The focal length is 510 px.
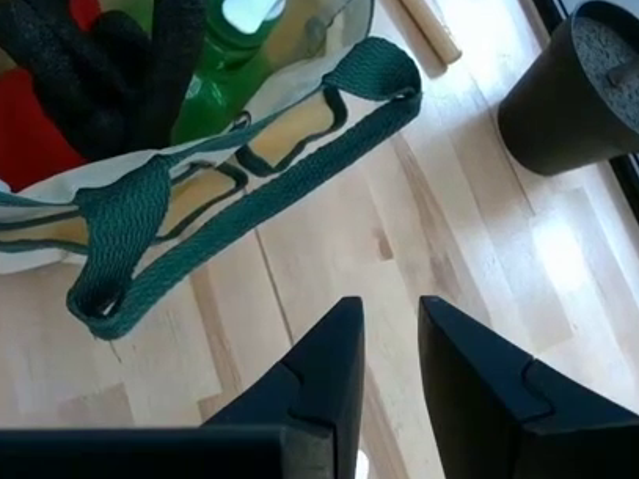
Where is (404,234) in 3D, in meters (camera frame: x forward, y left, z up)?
(0.347, -0.058, 0.003)

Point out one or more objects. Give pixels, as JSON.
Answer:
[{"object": "green spray bottle", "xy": [234, 43]}]

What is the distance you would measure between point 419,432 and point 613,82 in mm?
285

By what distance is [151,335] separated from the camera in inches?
10.45

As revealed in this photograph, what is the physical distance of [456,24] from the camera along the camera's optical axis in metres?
0.444

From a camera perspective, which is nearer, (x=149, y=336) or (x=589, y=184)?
(x=149, y=336)

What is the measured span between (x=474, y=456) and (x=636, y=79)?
0.404 m

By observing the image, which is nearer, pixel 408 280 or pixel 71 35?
pixel 71 35

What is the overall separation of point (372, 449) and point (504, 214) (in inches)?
8.11

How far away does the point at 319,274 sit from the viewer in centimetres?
31.3

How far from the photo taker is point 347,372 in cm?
7.2

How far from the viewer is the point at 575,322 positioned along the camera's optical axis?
1.256 feet

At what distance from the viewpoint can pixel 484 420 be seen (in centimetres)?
7.1

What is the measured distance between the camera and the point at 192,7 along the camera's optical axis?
0.166 metres

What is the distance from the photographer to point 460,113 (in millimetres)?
408

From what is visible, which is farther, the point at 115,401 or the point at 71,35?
the point at 115,401

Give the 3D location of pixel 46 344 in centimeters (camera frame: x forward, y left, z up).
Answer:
(24.6, 12.7, -4.9)

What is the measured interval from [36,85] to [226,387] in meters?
0.166
